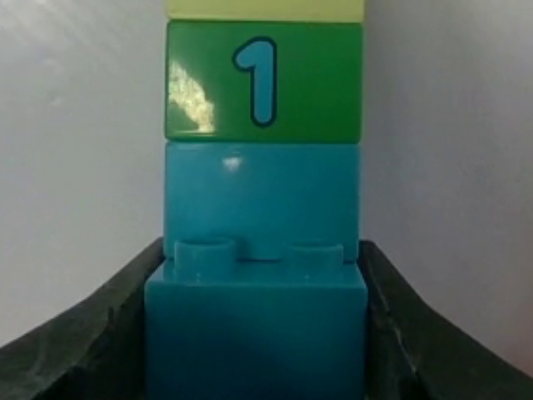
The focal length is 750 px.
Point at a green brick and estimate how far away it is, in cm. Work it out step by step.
Pixel: (245, 80)
Edge pixels: (167, 81), (361, 81)
Span in the image = 361 - 167 = 194 px
True span: about 3.0 cm
Distance = focal length * true span / span in the image = 750 * 3.0 / 194 = 11.6 cm
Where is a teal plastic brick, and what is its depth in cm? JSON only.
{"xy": [245, 336], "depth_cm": 11.0}
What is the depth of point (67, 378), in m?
0.080
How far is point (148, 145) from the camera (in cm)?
16.5
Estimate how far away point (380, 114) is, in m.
0.163
